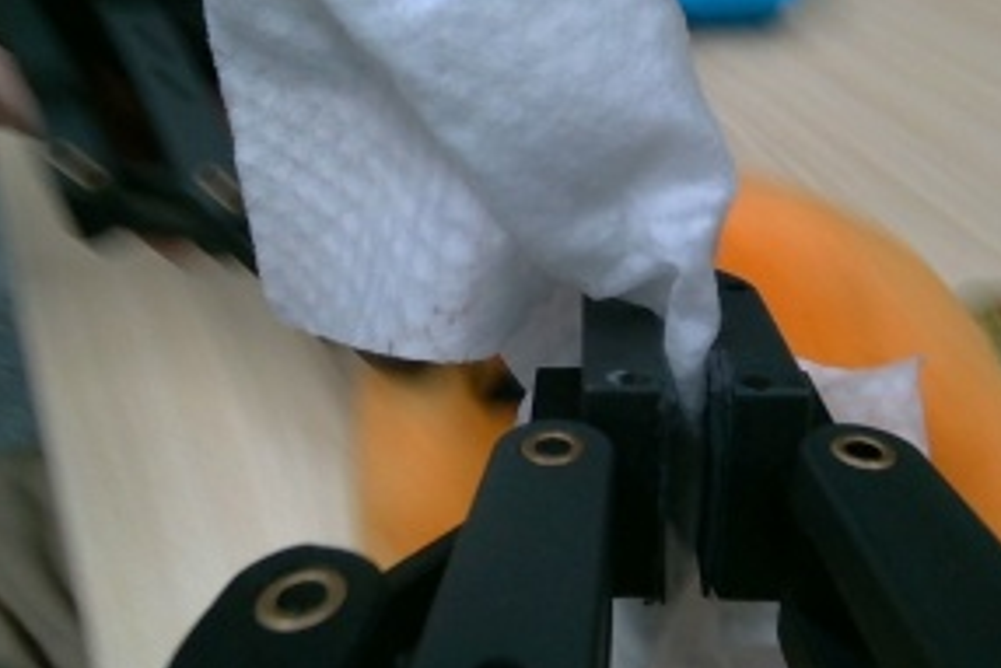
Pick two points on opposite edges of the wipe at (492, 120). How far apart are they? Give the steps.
Physical span ≈ 5.9 cm
Edges: (232, 120), (712, 120)
Apparent span = 712 - 232 = 480 px
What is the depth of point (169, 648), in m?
0.187
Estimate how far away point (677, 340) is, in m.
0.088
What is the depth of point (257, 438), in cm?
22.6
